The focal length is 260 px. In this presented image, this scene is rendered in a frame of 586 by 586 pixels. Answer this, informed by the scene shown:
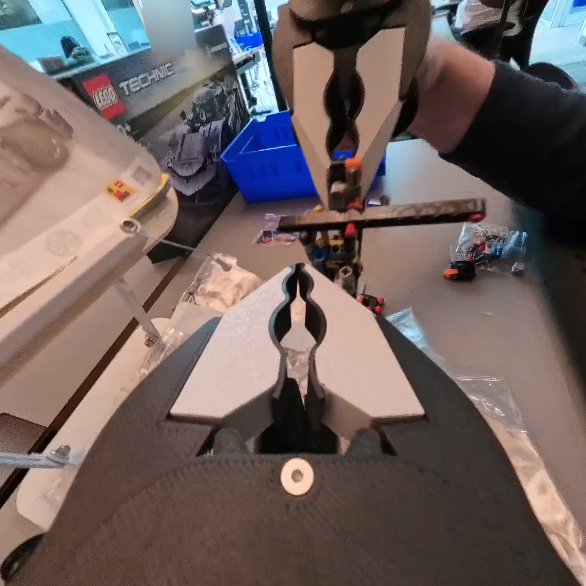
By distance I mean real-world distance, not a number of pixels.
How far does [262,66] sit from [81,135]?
4505 millimetres

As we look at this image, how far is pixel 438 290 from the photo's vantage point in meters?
0.311

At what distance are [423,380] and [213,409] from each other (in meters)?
0.056

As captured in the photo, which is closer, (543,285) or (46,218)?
(46,218)

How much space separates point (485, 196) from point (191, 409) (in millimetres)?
502

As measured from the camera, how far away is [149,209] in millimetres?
237

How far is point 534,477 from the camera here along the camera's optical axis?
0.177m

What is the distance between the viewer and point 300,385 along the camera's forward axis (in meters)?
0.268

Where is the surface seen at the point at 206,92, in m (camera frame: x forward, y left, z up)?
(0.498, 0.161, 0.374)

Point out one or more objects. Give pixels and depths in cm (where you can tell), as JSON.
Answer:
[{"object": "long black beam", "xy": [410, 211], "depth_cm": 12.6}, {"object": "wire holder", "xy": [131, 227]}, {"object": "blue bin", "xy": [267, 163], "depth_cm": 47.9}]

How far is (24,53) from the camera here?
3.647 m

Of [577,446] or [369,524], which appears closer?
[369,524]

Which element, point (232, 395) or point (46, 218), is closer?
point (232, 395)

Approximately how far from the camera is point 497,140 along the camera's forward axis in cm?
24.2

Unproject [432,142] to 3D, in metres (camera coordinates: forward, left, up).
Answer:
(0.265, -0.142, 0.153)

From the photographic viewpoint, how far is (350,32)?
0.159 metres

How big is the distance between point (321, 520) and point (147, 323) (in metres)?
0.307

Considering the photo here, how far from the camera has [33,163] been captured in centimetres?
19.3
